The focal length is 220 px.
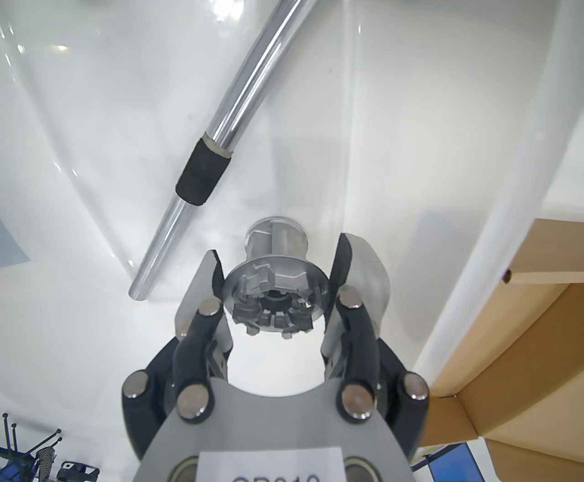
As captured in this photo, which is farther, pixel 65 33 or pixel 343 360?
pixel 65 33

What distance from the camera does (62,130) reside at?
121mm

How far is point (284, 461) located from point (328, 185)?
0.14 meters

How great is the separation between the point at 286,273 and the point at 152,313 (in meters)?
0.18

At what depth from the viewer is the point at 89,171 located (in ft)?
0.45

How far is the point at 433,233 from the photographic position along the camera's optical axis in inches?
6.66

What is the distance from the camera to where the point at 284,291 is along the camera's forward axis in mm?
105

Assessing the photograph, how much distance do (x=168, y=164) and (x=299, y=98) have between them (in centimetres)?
8.9

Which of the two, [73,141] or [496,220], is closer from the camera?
[73,141]

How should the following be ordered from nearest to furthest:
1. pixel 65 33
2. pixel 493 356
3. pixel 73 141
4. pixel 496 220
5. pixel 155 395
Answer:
pixel 155 395, pixel 65 33, pixel 73 141, pixel 496 220, pixel 493 356

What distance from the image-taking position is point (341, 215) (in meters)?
0.16

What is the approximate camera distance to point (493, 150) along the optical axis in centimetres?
13.1

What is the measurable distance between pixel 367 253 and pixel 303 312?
1.74 inches

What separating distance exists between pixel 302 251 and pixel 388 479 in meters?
0.10

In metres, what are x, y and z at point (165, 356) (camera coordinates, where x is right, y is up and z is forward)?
(-0.042, -0.041, 0.076)

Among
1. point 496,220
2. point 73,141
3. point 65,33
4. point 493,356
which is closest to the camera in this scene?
point 65,33

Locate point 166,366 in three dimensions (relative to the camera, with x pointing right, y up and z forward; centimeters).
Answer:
(-4.0, -4.3, 7.4)

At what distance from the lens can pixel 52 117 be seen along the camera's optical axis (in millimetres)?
116

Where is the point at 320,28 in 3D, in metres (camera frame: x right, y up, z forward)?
(0.018, 0.104, 0.099)

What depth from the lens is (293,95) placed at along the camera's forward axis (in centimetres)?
11.6

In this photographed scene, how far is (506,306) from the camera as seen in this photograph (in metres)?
0.21

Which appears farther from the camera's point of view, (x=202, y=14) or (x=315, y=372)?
(x=315, y=372)

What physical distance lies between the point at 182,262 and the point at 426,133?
19.7 centimetres
